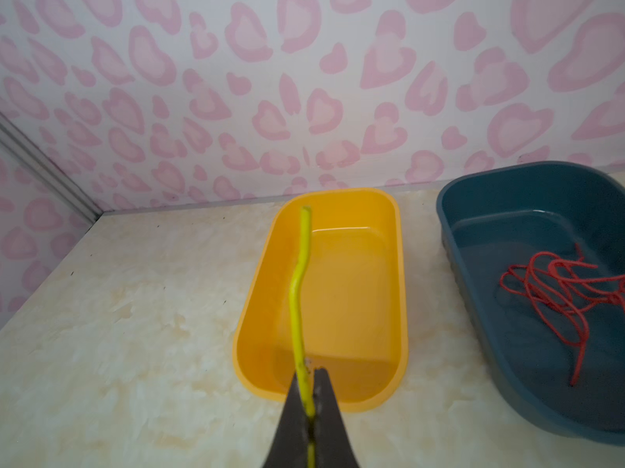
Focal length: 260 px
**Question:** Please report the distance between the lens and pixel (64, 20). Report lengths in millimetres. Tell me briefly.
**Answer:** About 370 mm.

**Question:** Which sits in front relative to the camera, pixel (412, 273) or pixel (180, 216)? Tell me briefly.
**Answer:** Pixel (412, 273) is nearer.

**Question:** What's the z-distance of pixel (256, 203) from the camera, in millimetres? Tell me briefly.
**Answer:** About 501 mm from the camera.

